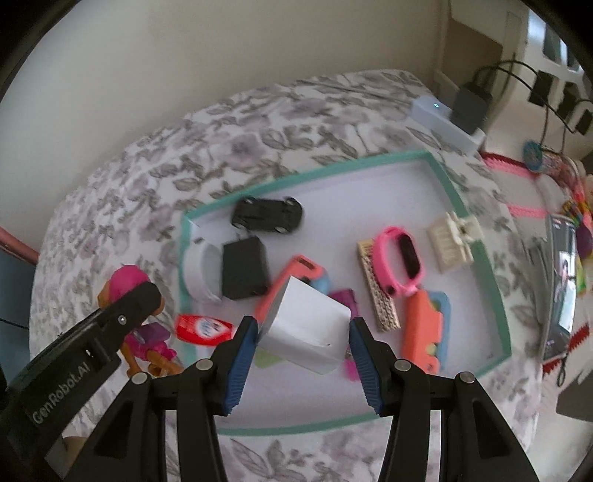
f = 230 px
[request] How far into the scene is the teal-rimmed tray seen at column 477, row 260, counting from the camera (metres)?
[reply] 0.172 metres
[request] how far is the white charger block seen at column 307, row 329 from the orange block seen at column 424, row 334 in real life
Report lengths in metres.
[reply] 0.110 metres
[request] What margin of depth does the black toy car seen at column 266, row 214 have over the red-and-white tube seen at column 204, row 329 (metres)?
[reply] 0.041 metres
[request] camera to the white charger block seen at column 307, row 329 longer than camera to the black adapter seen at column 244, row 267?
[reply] no
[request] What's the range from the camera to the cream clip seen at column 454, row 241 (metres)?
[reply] 0.155 metres
